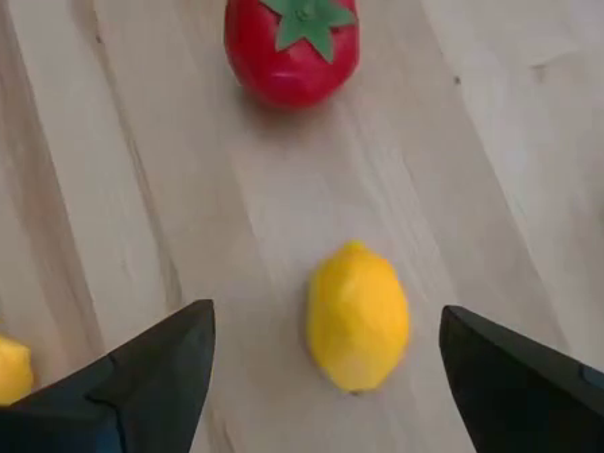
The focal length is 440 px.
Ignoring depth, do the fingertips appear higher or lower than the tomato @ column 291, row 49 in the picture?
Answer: Lower
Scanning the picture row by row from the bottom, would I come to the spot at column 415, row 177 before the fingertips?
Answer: No
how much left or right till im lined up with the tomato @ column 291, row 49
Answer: 0.011 metres left
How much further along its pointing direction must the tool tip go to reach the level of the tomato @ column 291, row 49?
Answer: 0.116 metres
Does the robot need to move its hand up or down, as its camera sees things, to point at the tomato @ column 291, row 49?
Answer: Up
